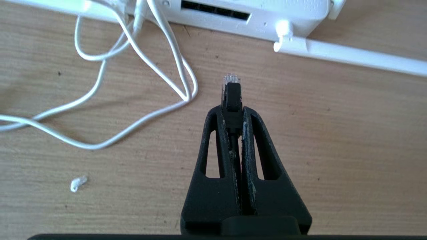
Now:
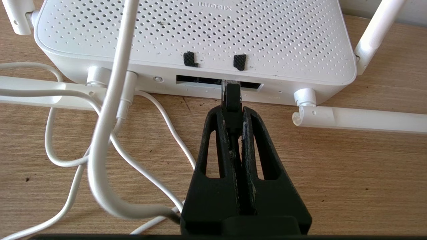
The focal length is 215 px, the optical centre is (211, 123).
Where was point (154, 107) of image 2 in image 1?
[161, 30]
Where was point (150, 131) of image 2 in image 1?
[158, 48]
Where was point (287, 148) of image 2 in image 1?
[268, 72]
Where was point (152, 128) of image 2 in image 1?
[159, 46]
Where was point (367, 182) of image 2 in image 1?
[329, 103]
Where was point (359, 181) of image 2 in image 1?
[323, 102]
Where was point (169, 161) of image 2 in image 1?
[172, 71]
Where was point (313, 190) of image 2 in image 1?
[285, 104]
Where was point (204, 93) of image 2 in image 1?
[203, 22]
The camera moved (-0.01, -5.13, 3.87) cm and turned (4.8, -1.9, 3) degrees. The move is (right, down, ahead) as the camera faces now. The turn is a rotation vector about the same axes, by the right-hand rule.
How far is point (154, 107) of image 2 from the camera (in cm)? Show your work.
Same point in image 1: (161, 30)
Lens distortion: small
Corrected for the turn = (161, 30) rotated by (-4.8, 1.9, -3) degrees = (166, 54)
Disparity in y = 54 - 107 = -53 px
Pixels from centre = 54 - 123 = -69 px
Depth = (focal length * move down - pixels from centre * move ahead) / disparity = (215 * (-5.13) - (-69) * 3.87) / (-53) = (-1102.95 - (-267.03)) / (-53) = -835.92 / (-53) = 15.8 cm
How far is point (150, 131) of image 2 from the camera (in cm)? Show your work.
Same point in image 1: (158, 48)
Lens distortion: small
Corrected for the turn = (158, 48) rotated by (-4.8, 1.9, -3) degrees = (163, 71)
Disparity in y = 71 - 131 = -60 px
Pixels from centre = 71 - 123 = -52 px
Depth = (focal length * move down - pixels from centre * move ahead) / disparity = (215 * (-5.13) - (-52) * 3.87) / (-60) = (-1102.95 - (-201.24)) / (-60) = -901.71 / (-60) = 15.0 cm
